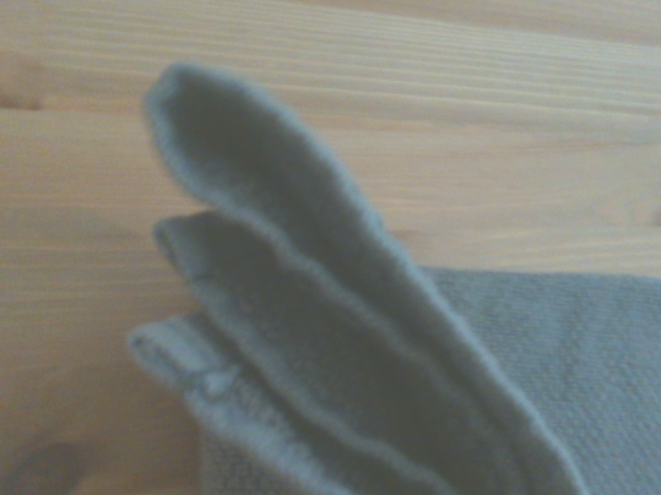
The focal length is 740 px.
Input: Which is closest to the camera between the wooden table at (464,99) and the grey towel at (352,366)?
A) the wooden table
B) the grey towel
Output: B)
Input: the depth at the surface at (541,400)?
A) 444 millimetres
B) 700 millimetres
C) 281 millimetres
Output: C)
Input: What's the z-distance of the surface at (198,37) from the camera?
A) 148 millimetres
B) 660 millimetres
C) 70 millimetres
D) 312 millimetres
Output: D)
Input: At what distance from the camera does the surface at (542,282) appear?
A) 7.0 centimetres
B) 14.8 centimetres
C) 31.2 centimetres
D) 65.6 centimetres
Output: C)
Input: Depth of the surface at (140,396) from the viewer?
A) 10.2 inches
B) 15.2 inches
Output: A)
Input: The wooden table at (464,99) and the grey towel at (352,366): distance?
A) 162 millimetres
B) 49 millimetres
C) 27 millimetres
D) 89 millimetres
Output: A)
